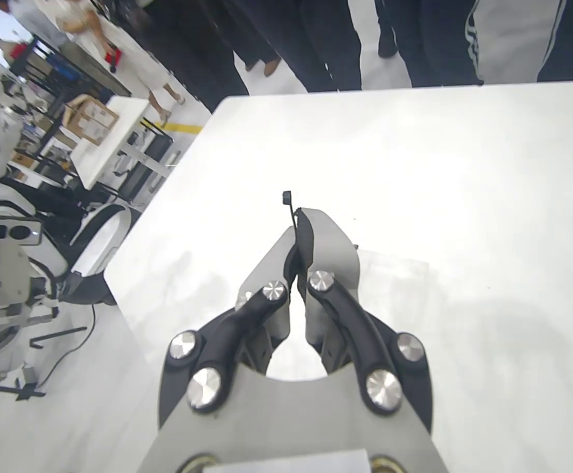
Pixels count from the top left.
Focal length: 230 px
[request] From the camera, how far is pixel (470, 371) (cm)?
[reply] approximately 19.1 cm
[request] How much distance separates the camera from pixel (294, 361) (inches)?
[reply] approximately 11.4 in
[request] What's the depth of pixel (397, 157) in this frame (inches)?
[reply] approximately 11.7 in
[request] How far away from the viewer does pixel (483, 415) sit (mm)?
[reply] approximately 179 mm
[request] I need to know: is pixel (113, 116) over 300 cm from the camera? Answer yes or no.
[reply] no
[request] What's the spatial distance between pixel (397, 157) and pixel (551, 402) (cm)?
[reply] approximately 28.0 cm
